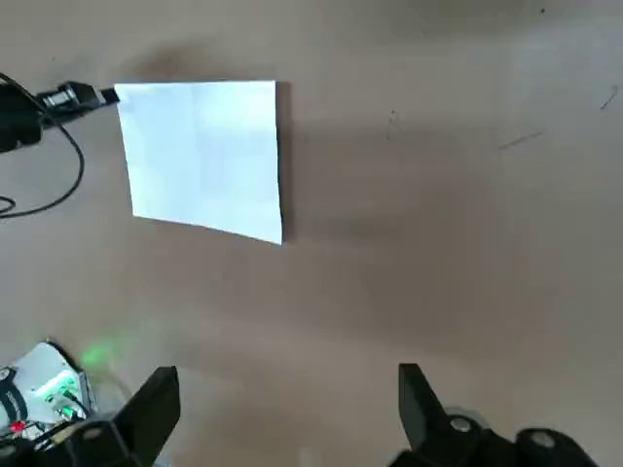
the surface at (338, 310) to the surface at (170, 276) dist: 0.31 m
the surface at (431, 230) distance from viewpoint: 0.44 m
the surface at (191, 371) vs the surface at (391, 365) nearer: the surface at (391, 365)
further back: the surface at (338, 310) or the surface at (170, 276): the surface at (170, 276)
